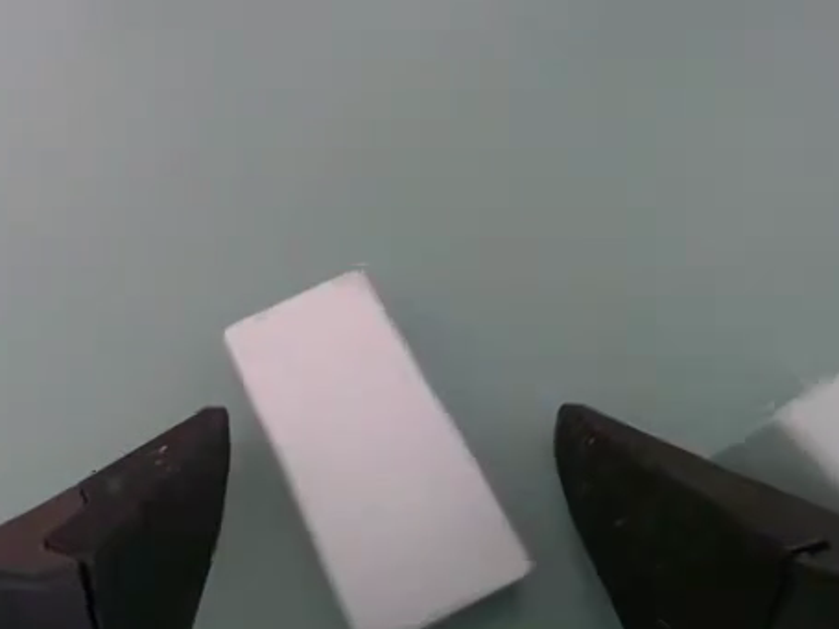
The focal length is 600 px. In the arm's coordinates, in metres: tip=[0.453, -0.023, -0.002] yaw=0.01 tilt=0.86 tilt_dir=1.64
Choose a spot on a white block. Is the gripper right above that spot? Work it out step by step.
White block: at (369, 452)
Spot straight below the gripper: (392, 441)
Gap right in the picture ~ -0.004 m
Gap up in the picture ~ -0.006 m
Picture right, in the arm's axes = (cos(yaw), sin(yaw)) = (cos(0.01), sin(0.01)) = (1.000, 0.010)
Picture up, in the arm's axes = (-sin(yaw), cos(yaw)) = (-0.010, 1.000)
Move = gap right * picture right + gap up * picture up = -0.004 * (1.000, 0.010) + (-0.006) * (-0.010, 1.000) = (-0.004, -0.006) m
Target = tip + move = (0.453, -0.023) + (-0.004, -0.006) = (0.449, -0.029) m
Distance to move = sqrt((-0.004)**2 + (-0.006)**2) = 0.007 m
Lined up (within 0.02 m)? 0.007 < 0.02, so yes
